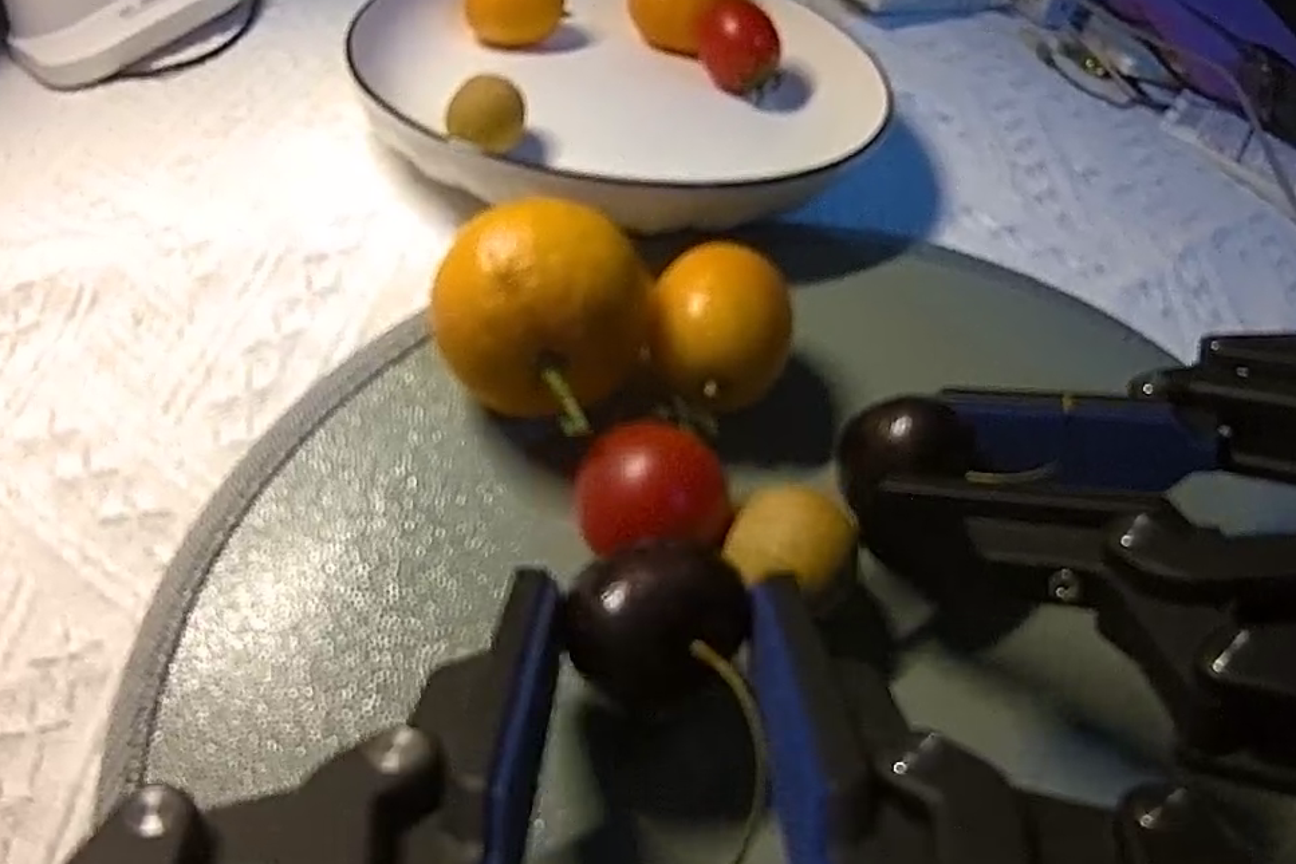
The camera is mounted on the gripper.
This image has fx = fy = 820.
Can you work out the 3D position of the dark cherry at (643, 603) relative to the camera? Please use x right, y down, z forward and give the numbers in inches.
(0.0, 1.2, 4.5)
